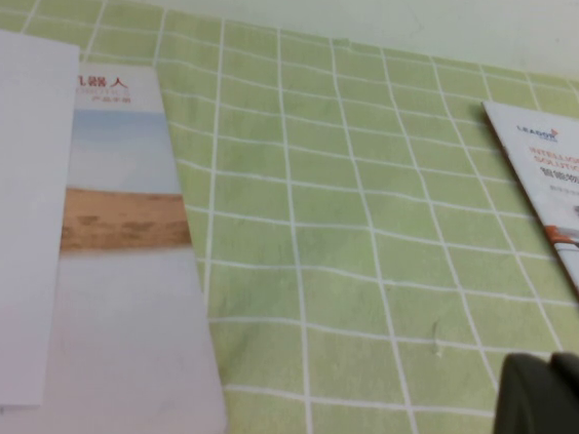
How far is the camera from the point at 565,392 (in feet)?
0.321

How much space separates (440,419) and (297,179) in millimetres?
184

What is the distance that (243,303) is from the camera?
12.42 inches

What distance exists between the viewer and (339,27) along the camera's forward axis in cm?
60.7

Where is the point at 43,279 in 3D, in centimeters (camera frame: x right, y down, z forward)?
(-11.3, 2.9, 28.8)

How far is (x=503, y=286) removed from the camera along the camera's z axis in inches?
15.02

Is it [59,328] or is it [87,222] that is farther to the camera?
[87,222]

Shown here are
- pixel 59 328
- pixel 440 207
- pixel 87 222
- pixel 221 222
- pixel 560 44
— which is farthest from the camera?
pixel 560 44

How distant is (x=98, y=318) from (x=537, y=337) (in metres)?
0.240

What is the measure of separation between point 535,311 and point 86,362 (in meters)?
0.256

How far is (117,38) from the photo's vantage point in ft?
1.634

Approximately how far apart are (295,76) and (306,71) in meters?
0.018

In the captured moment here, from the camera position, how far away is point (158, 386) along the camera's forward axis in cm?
26.2

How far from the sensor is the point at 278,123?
0.465m

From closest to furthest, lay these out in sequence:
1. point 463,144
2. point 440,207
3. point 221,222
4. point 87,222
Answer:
point 87,222, point 221,222, point 440,207, point 463,144

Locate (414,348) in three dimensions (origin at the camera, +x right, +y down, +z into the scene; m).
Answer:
(0.065, 0.069, 0.324)

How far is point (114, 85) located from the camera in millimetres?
435

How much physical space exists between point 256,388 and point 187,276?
70mm

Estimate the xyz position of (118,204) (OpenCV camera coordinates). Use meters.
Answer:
(-0.093, -0.007, 0.343)

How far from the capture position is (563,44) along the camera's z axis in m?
0.652

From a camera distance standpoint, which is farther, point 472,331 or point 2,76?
point 2,76

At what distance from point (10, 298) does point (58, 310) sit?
0.067 ft

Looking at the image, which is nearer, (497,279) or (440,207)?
(497,279)
